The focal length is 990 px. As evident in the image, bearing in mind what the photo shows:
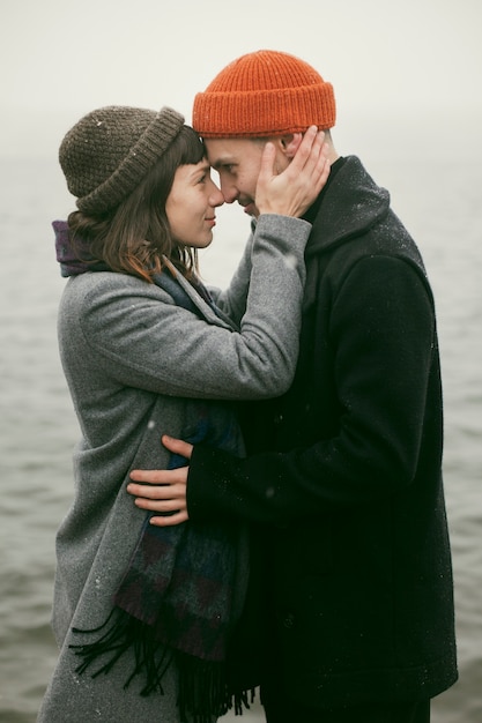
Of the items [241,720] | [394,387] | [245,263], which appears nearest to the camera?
[394,387]

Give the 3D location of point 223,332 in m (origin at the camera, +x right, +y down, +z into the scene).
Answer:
(-0.04, -0.07, 2.38)

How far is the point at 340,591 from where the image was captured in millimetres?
2414

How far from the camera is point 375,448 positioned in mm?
2238

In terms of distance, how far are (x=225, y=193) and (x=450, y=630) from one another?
1.29m

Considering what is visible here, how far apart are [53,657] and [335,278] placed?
283cm

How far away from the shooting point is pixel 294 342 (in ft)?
7.75

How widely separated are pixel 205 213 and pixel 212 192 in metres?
0.06

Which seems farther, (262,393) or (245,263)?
(245,263)

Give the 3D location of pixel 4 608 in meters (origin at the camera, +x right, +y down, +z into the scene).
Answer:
(-1.17, 1.22, 4.88)

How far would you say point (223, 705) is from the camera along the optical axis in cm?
262

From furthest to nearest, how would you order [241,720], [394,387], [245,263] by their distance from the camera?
[241,720] > [245,263] > [394,387]

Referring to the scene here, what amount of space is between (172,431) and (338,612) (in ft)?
1.98

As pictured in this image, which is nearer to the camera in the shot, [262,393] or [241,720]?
[262,393]

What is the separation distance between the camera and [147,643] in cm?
244

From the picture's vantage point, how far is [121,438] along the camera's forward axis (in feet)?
8.03

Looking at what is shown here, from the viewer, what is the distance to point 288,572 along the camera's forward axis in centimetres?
246

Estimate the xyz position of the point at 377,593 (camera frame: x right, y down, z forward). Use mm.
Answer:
(332, 564, 2398)

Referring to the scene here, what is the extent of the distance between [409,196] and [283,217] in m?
23.8

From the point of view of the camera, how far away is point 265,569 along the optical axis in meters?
2.57

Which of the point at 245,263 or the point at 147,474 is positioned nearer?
the point at 147,474

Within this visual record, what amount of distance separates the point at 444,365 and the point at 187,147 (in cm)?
724

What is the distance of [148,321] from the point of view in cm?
237
